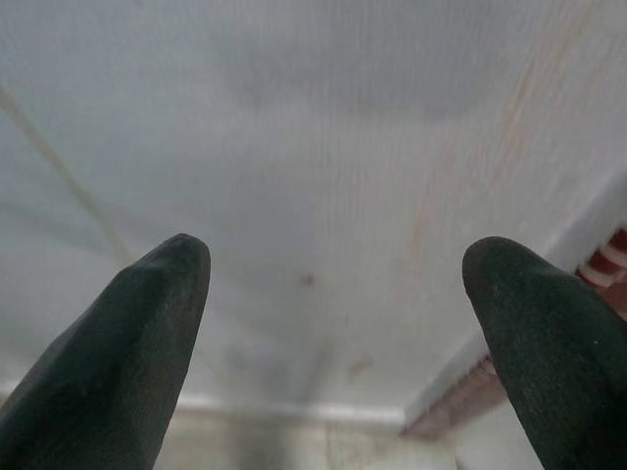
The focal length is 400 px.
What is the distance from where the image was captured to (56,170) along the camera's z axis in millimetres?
238

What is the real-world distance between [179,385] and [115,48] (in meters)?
0.15

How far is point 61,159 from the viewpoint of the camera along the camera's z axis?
0.754 feet

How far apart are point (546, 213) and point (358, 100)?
0.451ft

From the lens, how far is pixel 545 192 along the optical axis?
0.717ft

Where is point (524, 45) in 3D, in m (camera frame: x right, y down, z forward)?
(0.082, -0.072, 0.154)

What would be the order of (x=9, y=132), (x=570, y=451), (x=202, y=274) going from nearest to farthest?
(x=570, y=451), (x=202, y=274), (x=9, y=132)

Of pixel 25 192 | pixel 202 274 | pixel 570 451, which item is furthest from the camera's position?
pixel 25 192

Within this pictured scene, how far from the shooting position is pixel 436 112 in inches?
7.15

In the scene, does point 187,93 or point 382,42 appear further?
point 187,93

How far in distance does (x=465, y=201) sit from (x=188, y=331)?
18.9cm

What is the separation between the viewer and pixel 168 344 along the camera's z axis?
2.85 inches

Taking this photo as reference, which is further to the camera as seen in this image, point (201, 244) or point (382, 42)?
point (382, 42)

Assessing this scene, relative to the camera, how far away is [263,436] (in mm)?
771

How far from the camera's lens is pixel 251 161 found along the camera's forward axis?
0.22 meters

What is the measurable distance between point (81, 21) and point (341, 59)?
0.347 ft

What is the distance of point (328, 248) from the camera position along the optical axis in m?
0.28

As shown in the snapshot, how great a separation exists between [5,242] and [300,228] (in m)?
0.24

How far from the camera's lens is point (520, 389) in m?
0.08

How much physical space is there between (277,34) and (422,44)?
5.7cm

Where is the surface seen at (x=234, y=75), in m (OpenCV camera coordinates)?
(-0.035, -0.068, 0.174)

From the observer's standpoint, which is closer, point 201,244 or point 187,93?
point 201,244

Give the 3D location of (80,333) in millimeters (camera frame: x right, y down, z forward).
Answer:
(-36, 16, 60)
